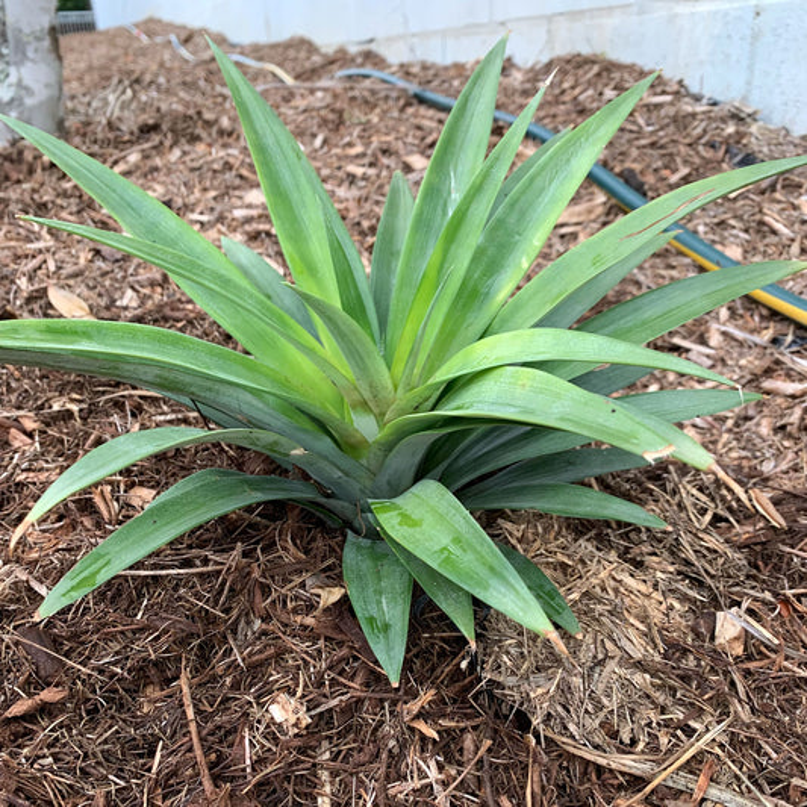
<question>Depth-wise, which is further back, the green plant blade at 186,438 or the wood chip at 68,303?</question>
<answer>I think the wood chip.</answer>
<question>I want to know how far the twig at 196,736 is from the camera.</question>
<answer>Roughly 0.76 metres.</answer>
